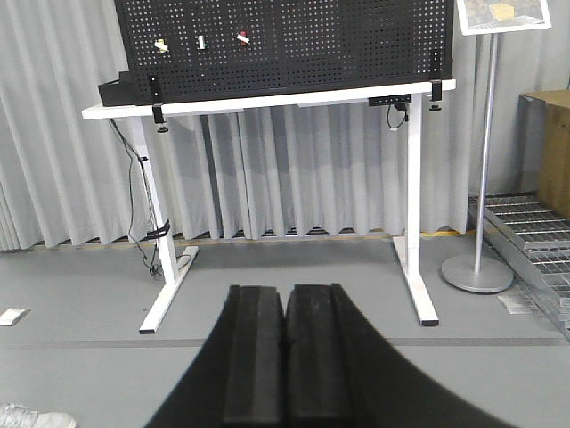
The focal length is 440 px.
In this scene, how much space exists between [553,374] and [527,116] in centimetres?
127.2

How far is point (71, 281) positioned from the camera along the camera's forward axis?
209.3 centimetres

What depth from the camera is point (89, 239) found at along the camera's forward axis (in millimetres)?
2447

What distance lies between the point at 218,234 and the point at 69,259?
788 millimetres

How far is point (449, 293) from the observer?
173.2cm

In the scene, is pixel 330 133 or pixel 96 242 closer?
pixel 330 133

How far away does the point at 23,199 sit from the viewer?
236.3 centimetres

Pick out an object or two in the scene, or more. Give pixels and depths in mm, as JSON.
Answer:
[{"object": "pale yellow-cream toggle", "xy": [161, 43], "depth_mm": 1341}]

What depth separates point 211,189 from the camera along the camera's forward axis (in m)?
2.233

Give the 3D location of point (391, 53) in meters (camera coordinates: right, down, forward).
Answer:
(0.320, -0.439, 1.324)

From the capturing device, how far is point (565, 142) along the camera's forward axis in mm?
1767

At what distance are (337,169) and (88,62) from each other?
1260 mm

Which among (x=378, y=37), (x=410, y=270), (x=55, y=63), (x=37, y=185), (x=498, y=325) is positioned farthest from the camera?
(x=37, y=185)

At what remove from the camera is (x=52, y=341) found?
166.7cm

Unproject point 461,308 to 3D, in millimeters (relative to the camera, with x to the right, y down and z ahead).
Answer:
(656, 400, 1641)

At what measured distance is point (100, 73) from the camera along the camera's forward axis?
81.87 inches

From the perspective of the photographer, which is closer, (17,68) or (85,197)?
(17,68)

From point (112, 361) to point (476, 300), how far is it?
133.8cm
